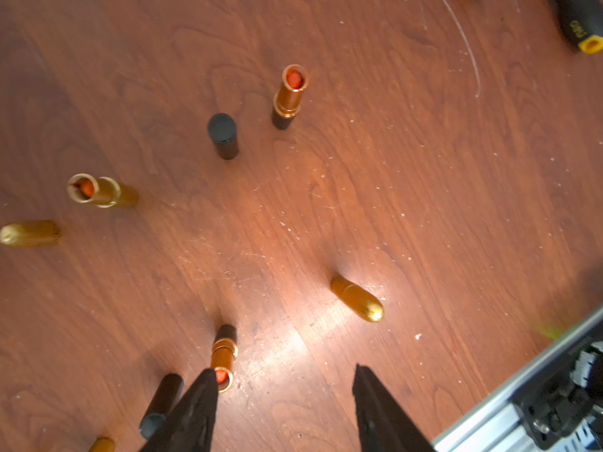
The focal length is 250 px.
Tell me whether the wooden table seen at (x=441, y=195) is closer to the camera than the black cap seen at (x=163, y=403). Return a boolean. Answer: False
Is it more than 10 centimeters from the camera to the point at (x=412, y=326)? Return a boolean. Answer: True
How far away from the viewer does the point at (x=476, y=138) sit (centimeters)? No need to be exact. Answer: 28 centimeters.
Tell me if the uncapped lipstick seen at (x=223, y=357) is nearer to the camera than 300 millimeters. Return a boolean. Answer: True
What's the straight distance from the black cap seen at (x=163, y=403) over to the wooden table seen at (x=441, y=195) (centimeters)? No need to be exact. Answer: Just about 30 centimeters.
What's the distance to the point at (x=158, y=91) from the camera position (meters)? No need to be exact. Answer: Maybe 0.21 meters.
